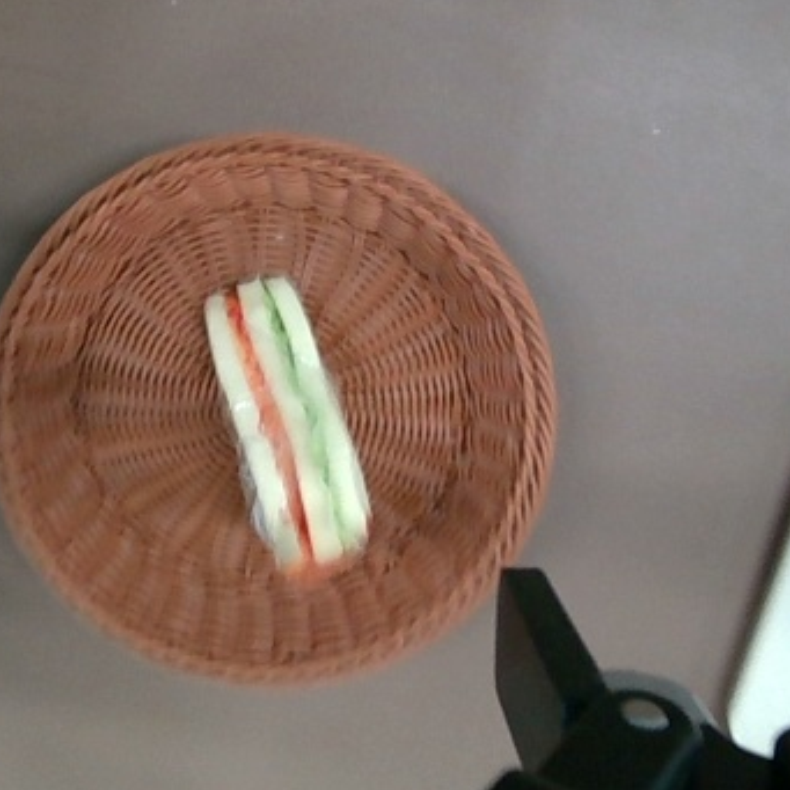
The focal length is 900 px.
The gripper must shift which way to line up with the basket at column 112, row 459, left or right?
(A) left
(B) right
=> A
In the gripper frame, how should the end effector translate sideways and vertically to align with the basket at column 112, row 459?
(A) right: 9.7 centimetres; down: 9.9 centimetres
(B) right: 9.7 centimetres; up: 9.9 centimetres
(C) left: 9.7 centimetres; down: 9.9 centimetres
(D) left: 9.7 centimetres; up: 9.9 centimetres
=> C
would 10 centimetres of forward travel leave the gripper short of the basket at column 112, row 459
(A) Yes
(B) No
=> A
